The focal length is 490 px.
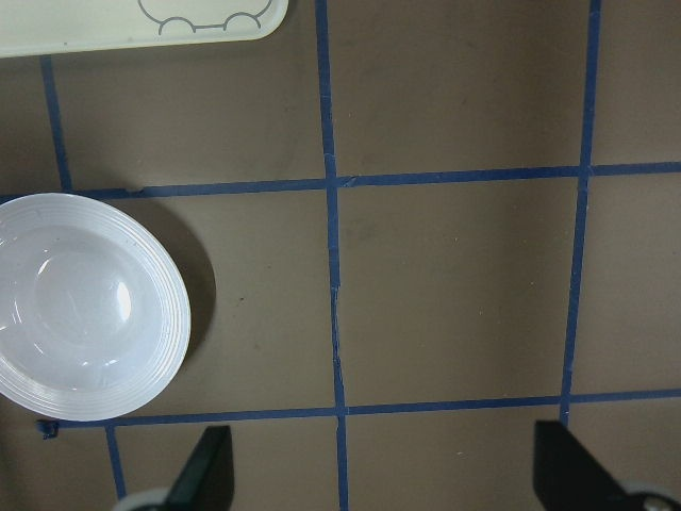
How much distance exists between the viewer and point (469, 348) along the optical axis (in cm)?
50.7

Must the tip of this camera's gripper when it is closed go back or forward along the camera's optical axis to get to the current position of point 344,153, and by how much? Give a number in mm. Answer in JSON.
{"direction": "forward", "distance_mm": 297}

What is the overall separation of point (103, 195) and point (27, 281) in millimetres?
112

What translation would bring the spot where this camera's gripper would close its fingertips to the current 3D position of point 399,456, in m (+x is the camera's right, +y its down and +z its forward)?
(0.050, 0.160, 0.377)

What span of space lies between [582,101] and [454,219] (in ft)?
0.507

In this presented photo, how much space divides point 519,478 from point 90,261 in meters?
0.502

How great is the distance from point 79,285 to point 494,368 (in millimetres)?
421

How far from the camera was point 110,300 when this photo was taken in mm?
480

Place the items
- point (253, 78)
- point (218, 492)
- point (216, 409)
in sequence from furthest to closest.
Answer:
point (216, 409) > point (253, 78) > point (218, 492)

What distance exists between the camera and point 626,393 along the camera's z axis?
522 mm

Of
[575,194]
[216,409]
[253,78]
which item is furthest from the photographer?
[216,409]

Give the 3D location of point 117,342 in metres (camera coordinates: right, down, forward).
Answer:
(-0.223, 0.086, 0.489)

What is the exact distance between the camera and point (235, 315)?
0.495 meters

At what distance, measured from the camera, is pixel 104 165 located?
1.496 ft

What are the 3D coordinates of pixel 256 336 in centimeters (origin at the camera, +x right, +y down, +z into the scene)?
(-8.7, 8.2, 50.1)

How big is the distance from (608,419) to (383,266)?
299mm

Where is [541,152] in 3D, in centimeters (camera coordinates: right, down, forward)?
(18.4, -9.5, 45.9)

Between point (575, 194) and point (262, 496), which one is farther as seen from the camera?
point (262, 496)

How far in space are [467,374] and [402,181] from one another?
0.696 ft

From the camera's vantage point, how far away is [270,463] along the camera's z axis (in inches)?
21.17

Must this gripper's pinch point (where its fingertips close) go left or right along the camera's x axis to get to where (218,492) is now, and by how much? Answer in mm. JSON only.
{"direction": "left", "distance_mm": 45}

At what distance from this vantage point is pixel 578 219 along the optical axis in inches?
18.69

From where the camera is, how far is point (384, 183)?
0.464m

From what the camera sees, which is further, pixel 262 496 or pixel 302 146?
pixel 262 496

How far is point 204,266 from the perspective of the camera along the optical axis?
48.2 centimetres

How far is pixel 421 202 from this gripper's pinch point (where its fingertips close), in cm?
33.3

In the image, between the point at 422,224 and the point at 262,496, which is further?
the point at 262,496
